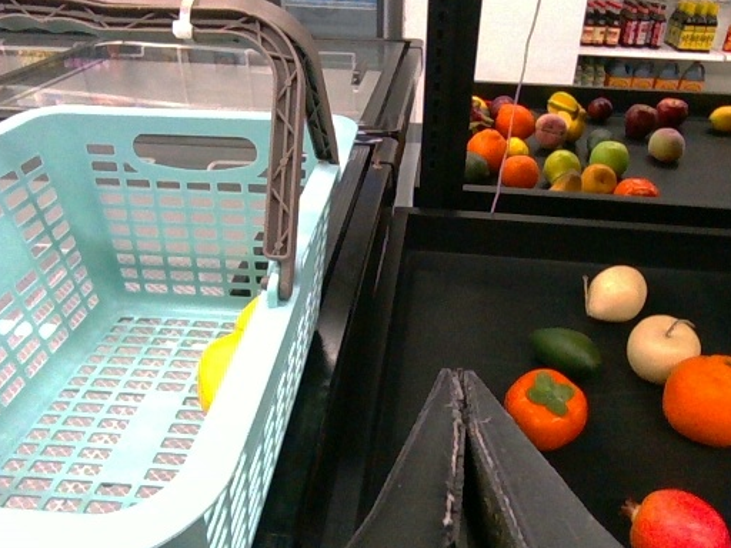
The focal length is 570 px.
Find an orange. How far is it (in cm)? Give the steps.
Position in the image: (710, 404)
Opposite edges: (711, 356), (711, 445)
Size in the image = 445 - 356 = 89 px
Actual size: about 9.5 cm
Depth = focal length * actual size / size in the image = 570 * 9.5 / 89 = 60.8 cm
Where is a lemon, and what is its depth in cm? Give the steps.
Position in the image: (219, 354)
Opposite edges: (198, 397), (227, 334)
Size in the image = sqrt((227 - 198)^2 + (397 - 334)^2) = 69 px
Actual size: about 4.9 cm
Depth = focal length * actual size / size in the image = 570 * 4.9 / 69 = 40.5 cm
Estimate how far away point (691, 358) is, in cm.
64.0
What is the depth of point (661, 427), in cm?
64.3
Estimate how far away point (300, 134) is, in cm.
25.2
